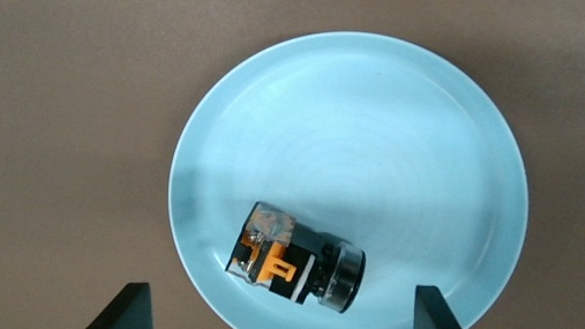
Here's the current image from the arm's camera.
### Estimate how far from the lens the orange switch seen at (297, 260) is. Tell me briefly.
I'd say 223 mm.

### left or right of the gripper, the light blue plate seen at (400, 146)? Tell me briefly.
Pretty sure it's right.

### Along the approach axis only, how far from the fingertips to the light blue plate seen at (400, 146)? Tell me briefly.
Approximately 77 mm.

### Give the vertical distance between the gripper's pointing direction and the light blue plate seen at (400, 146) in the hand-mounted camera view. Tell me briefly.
Target offset 53 mm up.

